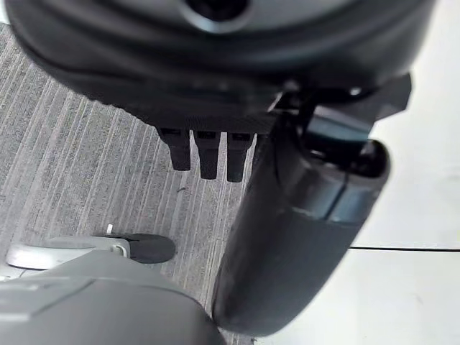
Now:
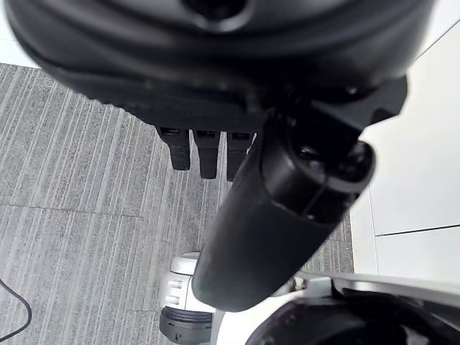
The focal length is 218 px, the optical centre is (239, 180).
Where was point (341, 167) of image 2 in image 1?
on the gripper
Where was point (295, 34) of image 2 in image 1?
on the gripper
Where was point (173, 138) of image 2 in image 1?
on the gripper
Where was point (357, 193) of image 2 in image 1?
on the gripper
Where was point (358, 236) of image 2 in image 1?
hidden
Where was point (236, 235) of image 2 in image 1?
on the gripper
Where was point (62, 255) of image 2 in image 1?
out of view
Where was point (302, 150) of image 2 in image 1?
on the gripper
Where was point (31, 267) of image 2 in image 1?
out of view
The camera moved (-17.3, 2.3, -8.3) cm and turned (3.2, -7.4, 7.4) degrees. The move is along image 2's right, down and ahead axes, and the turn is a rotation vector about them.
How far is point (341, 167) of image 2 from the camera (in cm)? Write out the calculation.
In image 1: it moves with the camera, so can't triangulate
Estimated depth ≈ 5.7 cm
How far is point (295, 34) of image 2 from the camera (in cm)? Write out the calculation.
In image 1: it moves with the camera, so can't triangulate
Estimated depth ≈ 4.5 cm
